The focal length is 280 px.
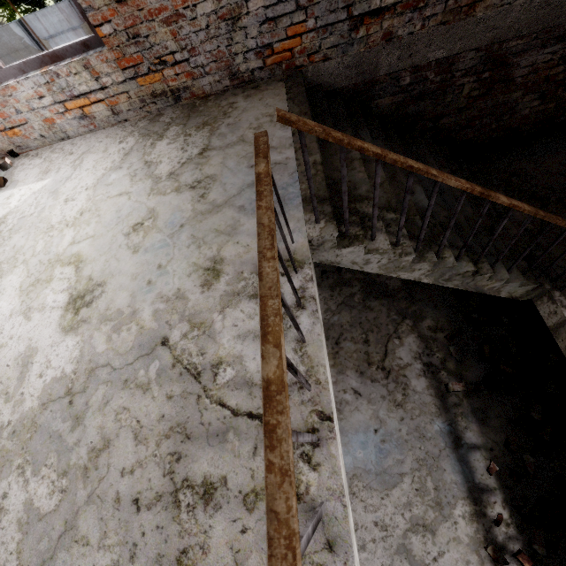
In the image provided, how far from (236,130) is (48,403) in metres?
2.80

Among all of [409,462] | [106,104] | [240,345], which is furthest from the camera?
[409,462]

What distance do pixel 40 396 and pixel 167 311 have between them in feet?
3.26

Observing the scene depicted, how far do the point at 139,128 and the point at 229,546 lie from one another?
4003mm

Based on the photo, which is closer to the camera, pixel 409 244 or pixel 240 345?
pixel 240 345

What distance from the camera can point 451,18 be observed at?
114 inches

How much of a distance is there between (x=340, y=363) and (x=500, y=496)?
2613 mm

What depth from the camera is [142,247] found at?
2.38 metres

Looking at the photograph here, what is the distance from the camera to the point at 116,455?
160cm

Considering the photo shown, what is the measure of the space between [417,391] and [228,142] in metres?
4.43

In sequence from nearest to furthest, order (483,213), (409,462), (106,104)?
(483,213)
(106,104)
(409,462)

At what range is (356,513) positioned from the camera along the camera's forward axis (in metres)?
3.94

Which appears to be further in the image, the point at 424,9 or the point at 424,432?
the point at 424,432

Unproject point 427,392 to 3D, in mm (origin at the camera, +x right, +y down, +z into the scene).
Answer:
(2271, 1716, 4445)

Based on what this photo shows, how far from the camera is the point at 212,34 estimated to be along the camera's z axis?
2887 millimetres

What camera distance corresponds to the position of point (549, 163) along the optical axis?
3850 mm

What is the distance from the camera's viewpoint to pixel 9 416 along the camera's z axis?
1.88 meters

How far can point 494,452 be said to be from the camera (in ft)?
12.9

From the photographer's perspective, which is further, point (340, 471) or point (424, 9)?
point (424, 9)

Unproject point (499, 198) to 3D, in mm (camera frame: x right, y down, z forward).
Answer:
(1487, -581, 1946)

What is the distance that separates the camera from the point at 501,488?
373cm

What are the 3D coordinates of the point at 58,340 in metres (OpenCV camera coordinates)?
(-1.66, 0.43, 2.10)

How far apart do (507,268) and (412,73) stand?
247cm
